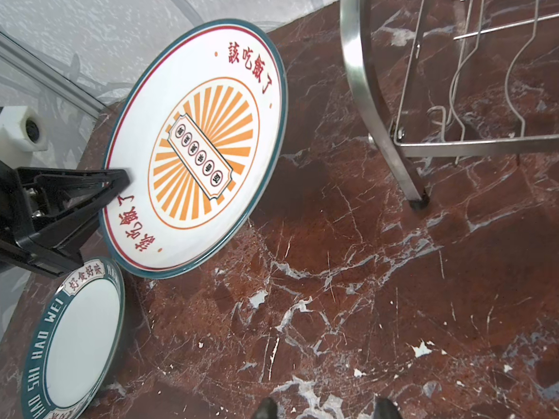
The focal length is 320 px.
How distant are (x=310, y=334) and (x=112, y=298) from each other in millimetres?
303

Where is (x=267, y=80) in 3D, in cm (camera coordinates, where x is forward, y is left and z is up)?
(23.8, 0.7, 8.6)

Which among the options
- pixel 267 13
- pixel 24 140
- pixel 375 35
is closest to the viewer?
pixel 24 140

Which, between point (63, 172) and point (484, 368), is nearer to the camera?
point (484, 368)

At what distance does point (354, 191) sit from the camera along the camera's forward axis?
0.959ft

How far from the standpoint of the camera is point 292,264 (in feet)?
0.988

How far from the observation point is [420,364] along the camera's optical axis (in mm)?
203

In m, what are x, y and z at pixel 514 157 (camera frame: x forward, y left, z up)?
(0.220, -0.176, 0.037)

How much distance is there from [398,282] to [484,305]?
6.1 centimetres

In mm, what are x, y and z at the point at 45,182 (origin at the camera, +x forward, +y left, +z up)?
(297, 192, 20)

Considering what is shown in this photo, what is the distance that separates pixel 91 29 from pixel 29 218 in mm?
496

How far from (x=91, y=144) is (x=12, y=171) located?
463mm

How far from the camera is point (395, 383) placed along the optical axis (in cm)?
20.8

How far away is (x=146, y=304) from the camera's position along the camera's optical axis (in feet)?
1.332

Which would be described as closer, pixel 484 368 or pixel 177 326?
pixel 484 368

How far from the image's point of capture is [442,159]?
0.253 m

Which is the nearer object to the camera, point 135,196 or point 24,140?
point 135,196

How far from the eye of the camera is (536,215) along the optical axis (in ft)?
0.643

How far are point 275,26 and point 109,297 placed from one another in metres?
0.442

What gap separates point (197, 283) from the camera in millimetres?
368

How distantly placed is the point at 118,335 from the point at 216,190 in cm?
23.3

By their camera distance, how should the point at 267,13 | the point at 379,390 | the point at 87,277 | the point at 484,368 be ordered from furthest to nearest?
the point at 267,13, the point at 87,277, the point at 379,390, the point at 484,368

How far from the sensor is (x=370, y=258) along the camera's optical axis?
0.840 feet
